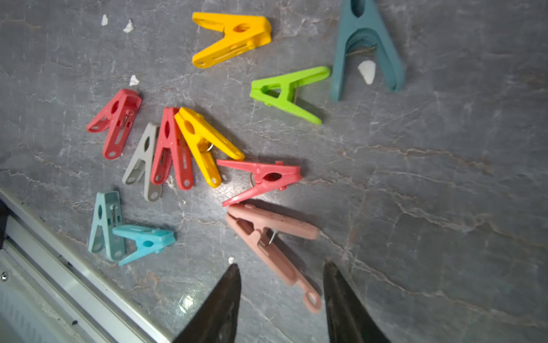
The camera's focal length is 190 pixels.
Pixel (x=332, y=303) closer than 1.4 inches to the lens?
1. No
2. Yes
1. No

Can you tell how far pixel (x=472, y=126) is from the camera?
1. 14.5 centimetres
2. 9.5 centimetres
2. 9.5 centimetres

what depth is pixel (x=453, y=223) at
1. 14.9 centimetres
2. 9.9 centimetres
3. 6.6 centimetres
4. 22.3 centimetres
2. 9.9 centimetres

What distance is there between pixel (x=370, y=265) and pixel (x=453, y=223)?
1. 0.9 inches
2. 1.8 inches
2. 1.8 inches

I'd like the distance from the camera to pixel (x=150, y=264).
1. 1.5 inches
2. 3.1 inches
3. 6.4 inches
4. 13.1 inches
3. 6.4 inches

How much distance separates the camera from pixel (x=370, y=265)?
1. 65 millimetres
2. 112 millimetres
2. 112 millimetres

